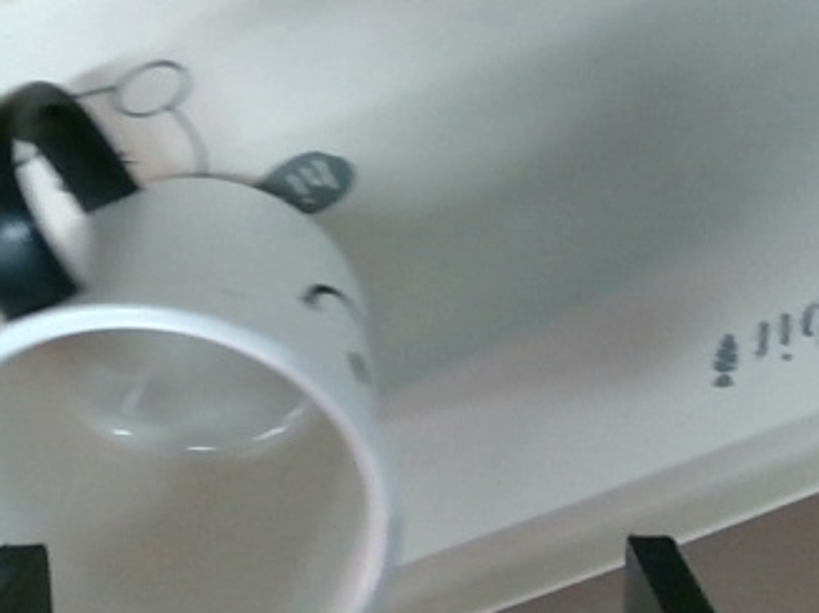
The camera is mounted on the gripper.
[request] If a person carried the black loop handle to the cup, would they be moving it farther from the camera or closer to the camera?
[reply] Farther
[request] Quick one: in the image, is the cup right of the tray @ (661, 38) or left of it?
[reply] Left
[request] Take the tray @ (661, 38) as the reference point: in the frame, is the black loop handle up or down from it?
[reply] Down
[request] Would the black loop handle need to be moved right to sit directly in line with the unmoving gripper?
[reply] Yes
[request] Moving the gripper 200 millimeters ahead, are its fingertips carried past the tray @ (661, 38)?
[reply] Yes
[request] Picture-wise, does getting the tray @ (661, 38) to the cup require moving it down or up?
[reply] Down
